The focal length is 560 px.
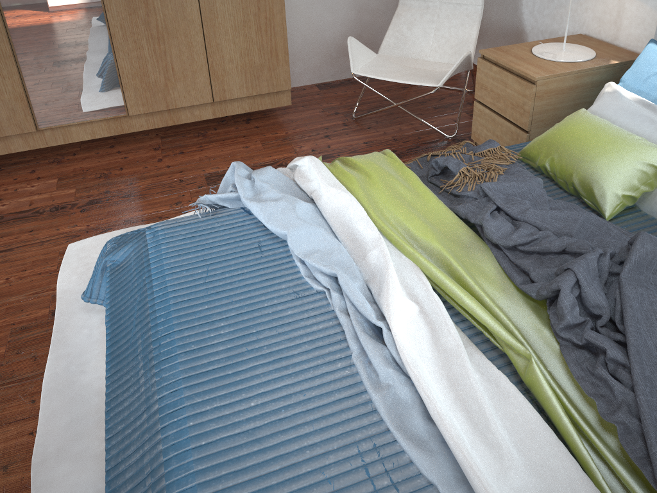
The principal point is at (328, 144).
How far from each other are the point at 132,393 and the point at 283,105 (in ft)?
6.71

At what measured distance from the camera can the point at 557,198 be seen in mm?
1925

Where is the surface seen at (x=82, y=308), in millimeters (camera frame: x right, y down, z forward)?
(-860, 572, 1957)

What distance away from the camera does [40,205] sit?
259 cm

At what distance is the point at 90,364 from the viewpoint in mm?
1731

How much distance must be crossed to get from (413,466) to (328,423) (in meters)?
0.20

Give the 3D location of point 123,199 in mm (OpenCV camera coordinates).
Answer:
(-954, 256, 2604)

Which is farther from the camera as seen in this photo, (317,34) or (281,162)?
(317,34)

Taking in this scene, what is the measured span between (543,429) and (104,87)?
8.09 ft

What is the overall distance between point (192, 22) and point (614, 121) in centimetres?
196

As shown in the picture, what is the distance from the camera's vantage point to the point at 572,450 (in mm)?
1073

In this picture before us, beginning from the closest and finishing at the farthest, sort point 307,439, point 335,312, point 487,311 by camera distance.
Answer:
point 307,439
point 487,311
point 335,312

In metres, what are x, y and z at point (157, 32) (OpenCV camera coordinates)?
(-0.85, -0.56, 2.78)

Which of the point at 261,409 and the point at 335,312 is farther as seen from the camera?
the point at 335,312

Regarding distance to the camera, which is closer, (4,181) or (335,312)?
(335,312)

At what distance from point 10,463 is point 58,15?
1.89m

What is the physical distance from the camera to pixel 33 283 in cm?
210

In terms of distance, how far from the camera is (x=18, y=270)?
85.6 inches

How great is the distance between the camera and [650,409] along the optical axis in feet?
3.40

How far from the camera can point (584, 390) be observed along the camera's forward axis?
1.13m

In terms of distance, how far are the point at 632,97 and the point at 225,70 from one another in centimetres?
191

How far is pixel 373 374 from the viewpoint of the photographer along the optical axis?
4.21ft

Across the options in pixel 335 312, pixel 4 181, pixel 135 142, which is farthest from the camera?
pixel 135 142
